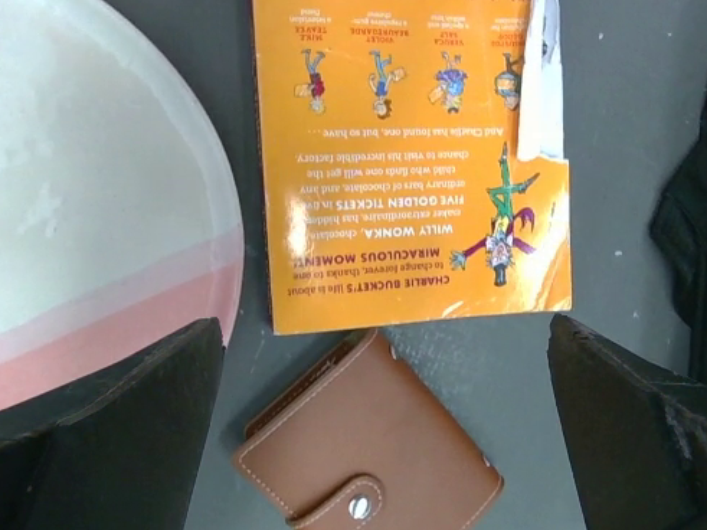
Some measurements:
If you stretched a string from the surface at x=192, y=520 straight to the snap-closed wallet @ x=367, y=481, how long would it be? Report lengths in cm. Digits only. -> 7.4
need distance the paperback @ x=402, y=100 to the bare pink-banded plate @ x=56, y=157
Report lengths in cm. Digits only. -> 12.9
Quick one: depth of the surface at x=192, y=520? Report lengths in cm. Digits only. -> 23.5
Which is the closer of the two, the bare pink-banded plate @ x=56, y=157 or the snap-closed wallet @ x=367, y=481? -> bare pink-banded plate
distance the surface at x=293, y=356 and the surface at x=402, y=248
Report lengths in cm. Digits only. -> 6.5
